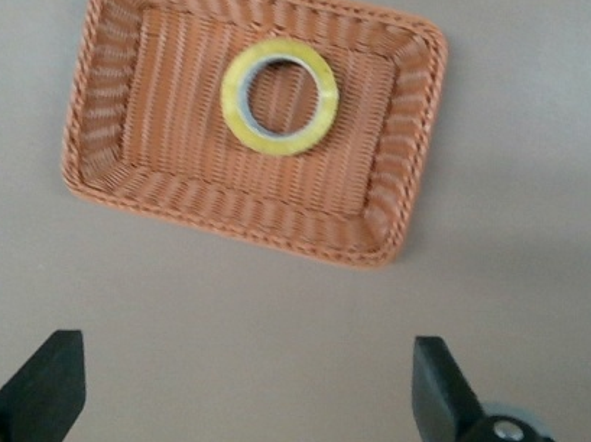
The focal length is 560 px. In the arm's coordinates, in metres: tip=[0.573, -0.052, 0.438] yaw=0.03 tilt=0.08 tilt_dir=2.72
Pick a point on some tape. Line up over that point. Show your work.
Tape: pixel (272, 51)
Where the gripper would land: (303, 190)
Offset right in the picture: about -0.028 m
Offset up in the picture: about 0.143 m
Picture right, in the arm's axes = (cos(yaw), sin(yaw)) = (cos(0.03), sin(0.03)) = (1.000, 0.030)
Picture up, in the arm's axes = (-sin(yaw), cos(yaw)) = (-0.030, 1.000)
Move = offset right * picture right + offset up * picture up = -0.028 * (1.000, 0.030) + 0.143 * (-0.030, 1.000) = (-0.032, 0.142) m
New position = tip + move = (0.573, -0.052) + (-0.032, 0.142) = (0.541, 0.090) m
Length of the move = sqrt((-0.032)^2 + 0.142^2) = 0.146 m
Lined up already (within 0.02 m)? 0.146 >= 0.02, so no
